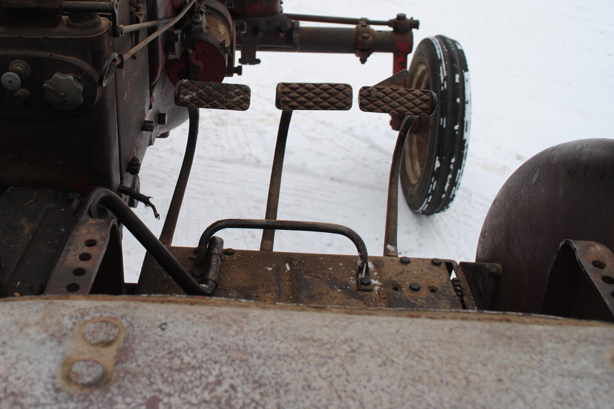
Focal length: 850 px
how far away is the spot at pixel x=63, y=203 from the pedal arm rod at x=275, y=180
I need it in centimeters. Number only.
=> 34.2
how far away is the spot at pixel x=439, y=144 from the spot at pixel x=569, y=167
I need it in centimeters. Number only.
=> 58.9
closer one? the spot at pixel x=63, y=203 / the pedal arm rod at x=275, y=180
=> spot at pixel x=63, y=203
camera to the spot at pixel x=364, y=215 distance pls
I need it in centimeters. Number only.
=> 163.7
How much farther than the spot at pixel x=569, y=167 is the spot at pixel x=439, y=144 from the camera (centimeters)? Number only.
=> 58.8
